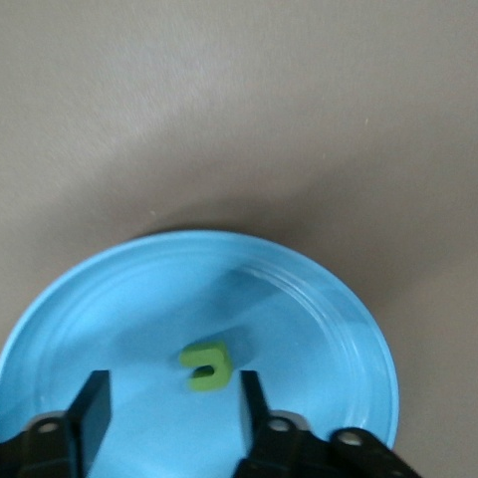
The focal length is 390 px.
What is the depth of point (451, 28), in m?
0.174
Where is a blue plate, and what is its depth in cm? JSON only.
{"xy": [162, 293], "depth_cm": 19.0}
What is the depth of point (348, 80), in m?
0.178
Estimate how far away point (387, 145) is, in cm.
18.5
